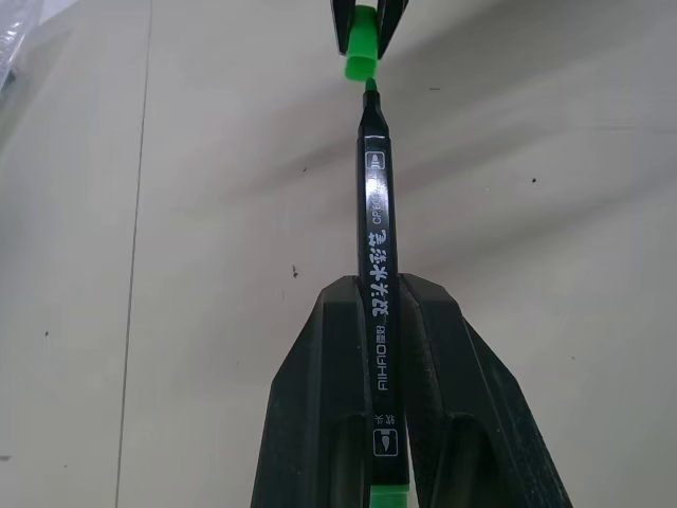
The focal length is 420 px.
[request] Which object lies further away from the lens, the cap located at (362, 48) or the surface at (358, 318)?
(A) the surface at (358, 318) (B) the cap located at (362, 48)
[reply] B
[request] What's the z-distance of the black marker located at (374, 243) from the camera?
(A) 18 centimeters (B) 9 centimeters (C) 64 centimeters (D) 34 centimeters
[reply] B
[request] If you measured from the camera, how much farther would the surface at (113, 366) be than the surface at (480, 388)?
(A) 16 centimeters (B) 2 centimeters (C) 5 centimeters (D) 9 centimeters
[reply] A
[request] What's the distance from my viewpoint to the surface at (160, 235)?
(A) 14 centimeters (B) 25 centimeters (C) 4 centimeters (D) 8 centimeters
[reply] B
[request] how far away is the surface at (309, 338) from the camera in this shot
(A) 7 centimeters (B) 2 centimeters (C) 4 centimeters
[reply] A
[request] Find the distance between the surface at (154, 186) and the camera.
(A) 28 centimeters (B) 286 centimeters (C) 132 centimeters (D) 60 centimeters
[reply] A
